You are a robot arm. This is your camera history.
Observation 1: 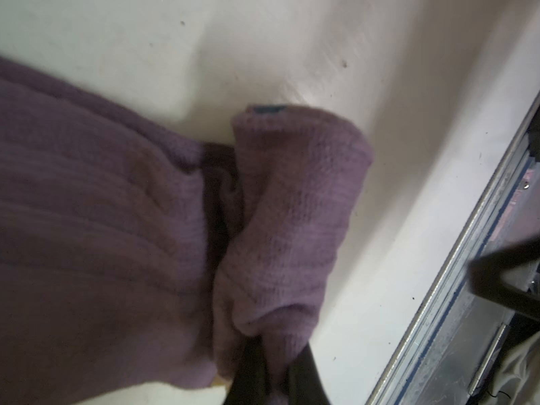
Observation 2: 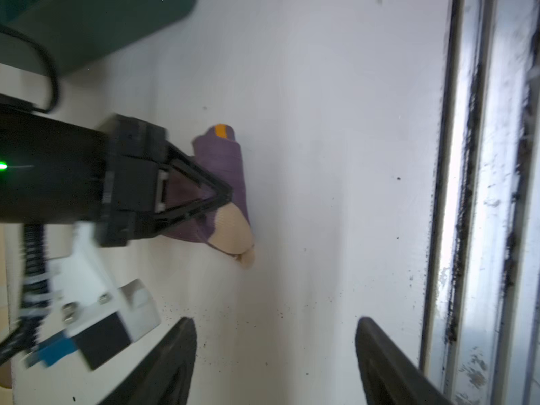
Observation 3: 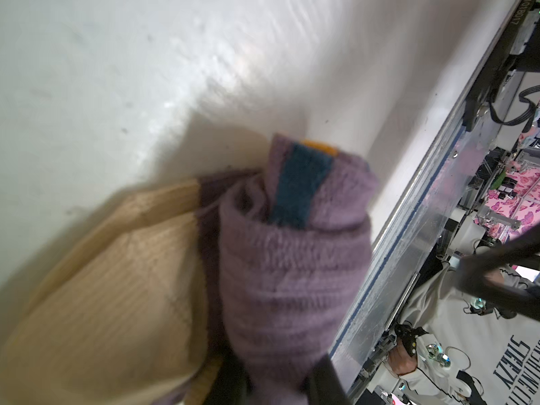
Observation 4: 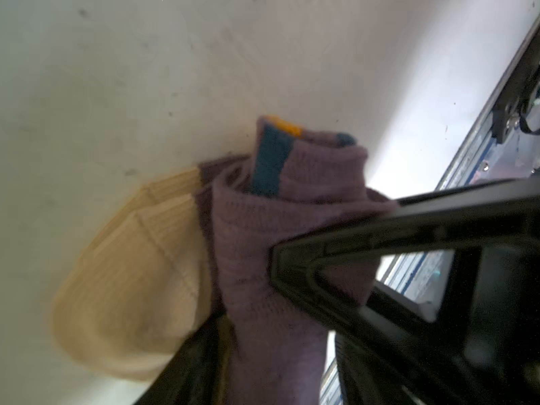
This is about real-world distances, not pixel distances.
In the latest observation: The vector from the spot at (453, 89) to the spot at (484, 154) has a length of 15.0cm.
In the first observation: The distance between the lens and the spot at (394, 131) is 12.5cm.
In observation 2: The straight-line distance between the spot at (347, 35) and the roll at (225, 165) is 15.0cm.
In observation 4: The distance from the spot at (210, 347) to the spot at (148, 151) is 6.6cm.
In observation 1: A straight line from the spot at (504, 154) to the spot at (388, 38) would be 22.2cm long.
